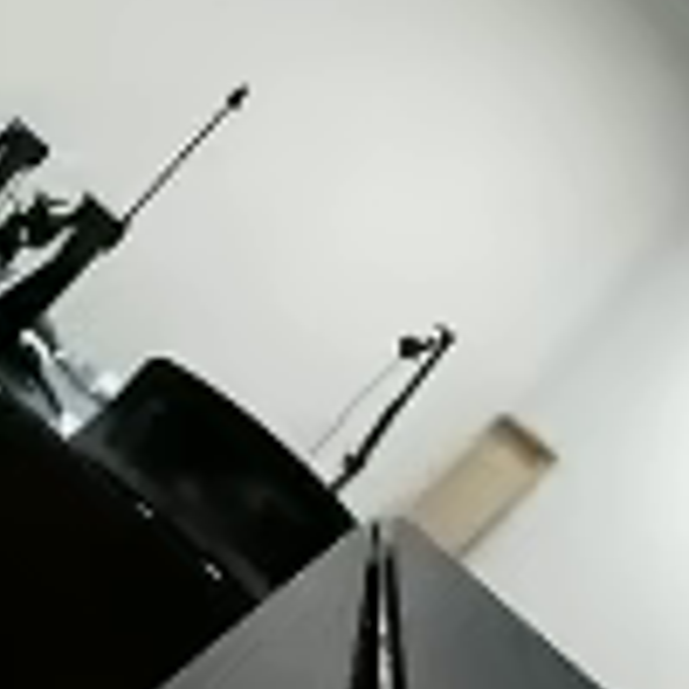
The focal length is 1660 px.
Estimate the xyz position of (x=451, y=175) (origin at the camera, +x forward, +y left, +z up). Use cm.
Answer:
(501.0, -32.4, 51.2)

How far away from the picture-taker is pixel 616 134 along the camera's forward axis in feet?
17.427

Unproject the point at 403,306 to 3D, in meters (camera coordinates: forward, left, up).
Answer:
(5.047, -0.179, 0.116)

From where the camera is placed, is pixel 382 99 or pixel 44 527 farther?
pixel 382 99

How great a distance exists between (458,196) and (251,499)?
3.329 meters

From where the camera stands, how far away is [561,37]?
5.093 meters

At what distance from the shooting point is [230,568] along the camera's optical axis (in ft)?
5.854

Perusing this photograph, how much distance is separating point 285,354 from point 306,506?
10.098ft

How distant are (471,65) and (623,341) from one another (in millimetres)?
1026

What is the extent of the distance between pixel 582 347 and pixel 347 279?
0.924m

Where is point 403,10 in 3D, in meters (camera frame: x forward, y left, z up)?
(4.772, -0.169, 0.967)

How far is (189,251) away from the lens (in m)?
4.625

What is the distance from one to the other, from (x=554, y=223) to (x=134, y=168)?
1.476 m

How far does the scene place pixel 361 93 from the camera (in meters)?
4.775

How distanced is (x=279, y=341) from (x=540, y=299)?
962mm

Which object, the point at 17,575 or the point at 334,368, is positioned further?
the point at 334,368

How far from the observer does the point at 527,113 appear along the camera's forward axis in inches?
200.75

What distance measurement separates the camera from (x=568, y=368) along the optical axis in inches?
211.37

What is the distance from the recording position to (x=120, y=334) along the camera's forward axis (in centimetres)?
458.8

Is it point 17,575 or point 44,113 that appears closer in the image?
point 17,575

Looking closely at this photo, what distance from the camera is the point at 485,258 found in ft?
16.936
